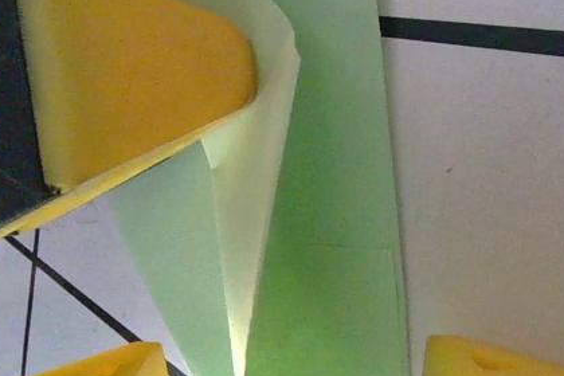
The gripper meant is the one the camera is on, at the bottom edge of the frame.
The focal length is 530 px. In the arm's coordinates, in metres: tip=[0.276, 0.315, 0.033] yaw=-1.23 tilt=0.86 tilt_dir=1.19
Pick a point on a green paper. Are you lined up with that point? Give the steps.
Green paper: pixel (321, 247)
Spot straight below the gripper: (360, 342)
Offset right in the picture: about -0.009 m
Offset up in the picture: about 0.019 m
Picture right, in the arm's axes = (cos(yaw), sin(yaw)) = (cos(-1.23), sin(-1.23)) = (0.334, -0.942)
Picture up, in the arm's axes = (-sin(yaw), cos(yaw)) = (0.942, 0.334)
Move = offset right * picture right + offset up * picture up = -0.009 * (0.334, -0.942) + 0.019 * (0.942, 0.334) = (0.015, 0.015) m
Target = tip + move = (0.276, 0.315) + (0.015, 0.015) = (0.291, 0.330) m
Distance to move = sqrt(0.015^2 + 0.015^2) = 0.021 m
Lined up (within 0.02 m)? 0.021 >= 0.02, so no
